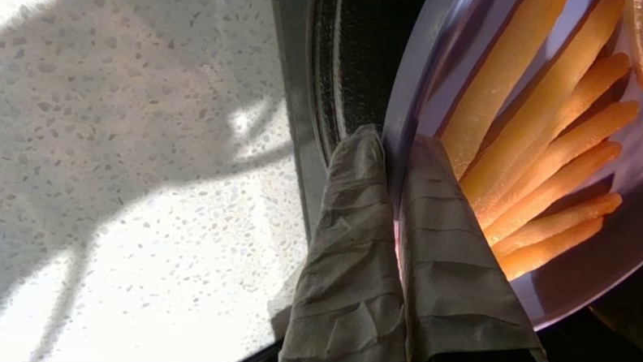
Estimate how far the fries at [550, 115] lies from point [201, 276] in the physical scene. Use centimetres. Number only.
18.8
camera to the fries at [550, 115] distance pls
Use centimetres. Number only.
16.2
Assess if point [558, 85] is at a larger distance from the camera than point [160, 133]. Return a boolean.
False
